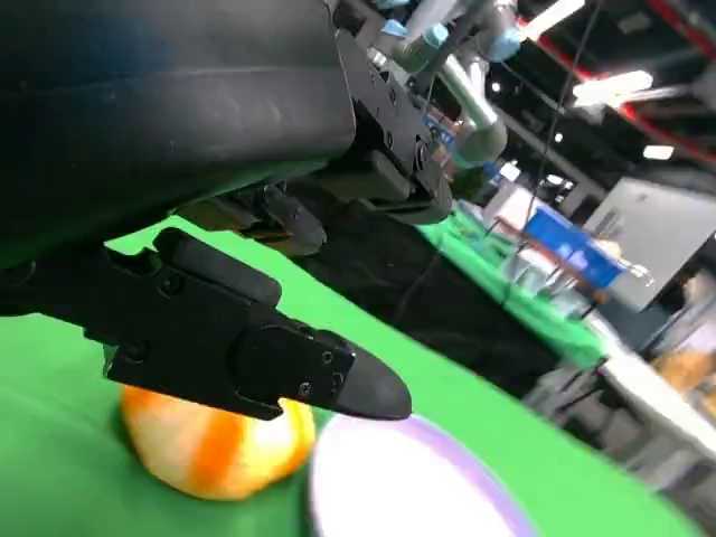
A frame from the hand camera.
Operator: Could you estimate how far the spot at (280, 307) is from the camera?
Robot: around 0.43 m
Operator: Could you estimate how far the spot at (639, 173) is from the camera?
Robot: around 5.42 m
Operator: Could you estimate how far the spot at (661, 130) is from the camera?
Robot: around 5.22 m
Operator: Could you estimate how far the spot at (697, 18) is from the camera?
Robot: around 3.35 m
Operator: Could you estimate how far the spot at (413, 63) is from the camera?
Robot: around 1.40 m
